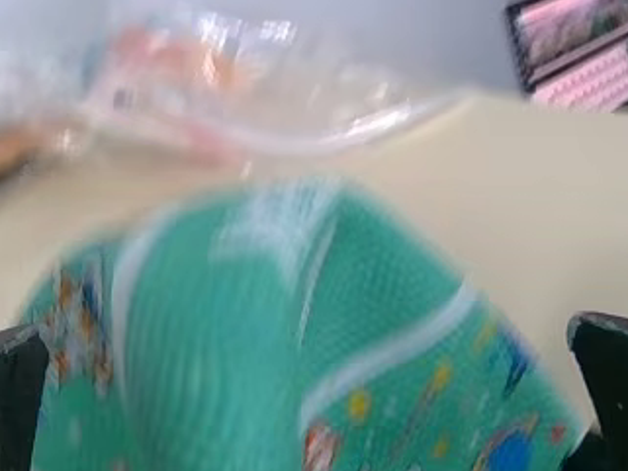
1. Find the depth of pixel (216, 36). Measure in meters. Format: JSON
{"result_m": 0.618}
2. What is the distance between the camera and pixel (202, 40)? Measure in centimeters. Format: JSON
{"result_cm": 61.3}
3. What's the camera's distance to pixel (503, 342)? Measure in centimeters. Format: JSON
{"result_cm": 16.1}
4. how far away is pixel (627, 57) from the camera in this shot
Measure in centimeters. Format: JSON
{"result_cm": 102.3}
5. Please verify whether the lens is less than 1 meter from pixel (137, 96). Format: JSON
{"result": true}
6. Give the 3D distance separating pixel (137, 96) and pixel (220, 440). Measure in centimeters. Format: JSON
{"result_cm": 48.2}
